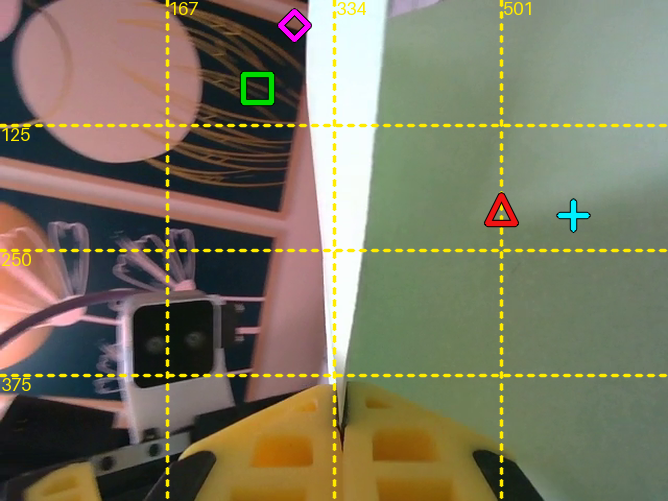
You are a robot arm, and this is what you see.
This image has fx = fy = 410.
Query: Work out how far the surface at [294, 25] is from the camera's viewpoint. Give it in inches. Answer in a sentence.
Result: In camera coordinates, the surface at [294, 25] has a depth of 26.9 inches.
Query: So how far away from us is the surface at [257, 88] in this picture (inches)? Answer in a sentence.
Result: The depth of the surface at [257, 88] is 26.7 inches.
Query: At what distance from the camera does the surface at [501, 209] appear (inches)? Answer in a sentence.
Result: The surface at [501, 209] lies at roughly 7.6 inches from the camera.
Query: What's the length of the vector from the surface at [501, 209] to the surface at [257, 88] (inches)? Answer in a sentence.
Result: The real-world distance between the surface at [501, 209] and the surface at [257, 88] is approximately 23.0 inches.
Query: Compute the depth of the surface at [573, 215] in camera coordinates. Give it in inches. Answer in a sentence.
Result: Measured from the camera, the surface at [573, 215] is 7.3 inches away.
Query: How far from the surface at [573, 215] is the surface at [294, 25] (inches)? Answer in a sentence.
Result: The Euclidean distance from the surface at [294, 25] to the surface at [573, 215] measures 25.3 inches.
